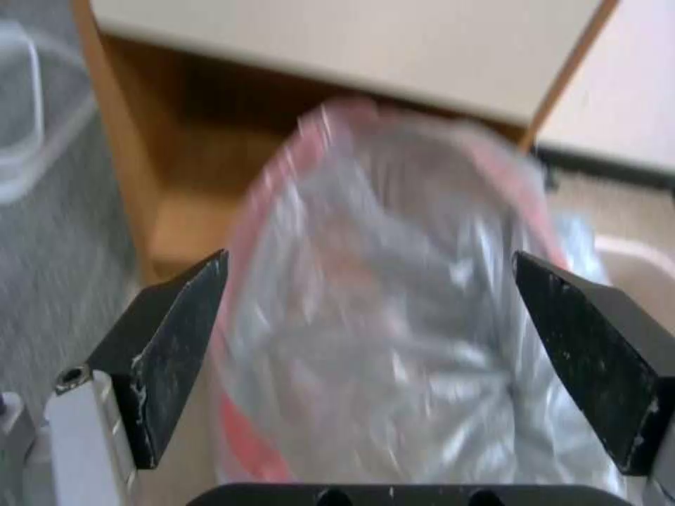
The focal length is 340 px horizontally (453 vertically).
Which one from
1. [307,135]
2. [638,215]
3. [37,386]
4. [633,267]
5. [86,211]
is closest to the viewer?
[307,135]

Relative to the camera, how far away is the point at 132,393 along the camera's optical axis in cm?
7.3

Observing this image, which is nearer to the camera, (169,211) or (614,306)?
(614,306)

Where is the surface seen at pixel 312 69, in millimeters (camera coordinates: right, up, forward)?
(-21, 109, 275)

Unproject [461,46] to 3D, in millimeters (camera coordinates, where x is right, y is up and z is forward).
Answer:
(95, 119, 269)

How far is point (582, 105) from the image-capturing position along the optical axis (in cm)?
73.6

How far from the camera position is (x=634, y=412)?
0.236 ft

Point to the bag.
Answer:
[393,316]

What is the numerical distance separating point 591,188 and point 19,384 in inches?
43.87

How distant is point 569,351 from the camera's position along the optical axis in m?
0.092

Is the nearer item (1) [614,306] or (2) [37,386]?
(1) [614,306]

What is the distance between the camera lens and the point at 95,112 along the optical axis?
22.71 inches

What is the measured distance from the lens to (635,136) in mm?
801

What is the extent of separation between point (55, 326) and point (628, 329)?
1.740ft

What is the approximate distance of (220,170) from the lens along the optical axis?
19.30 inches

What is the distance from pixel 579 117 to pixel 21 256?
1.010 metres

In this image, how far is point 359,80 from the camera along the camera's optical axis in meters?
0.286

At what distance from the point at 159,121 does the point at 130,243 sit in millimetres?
153
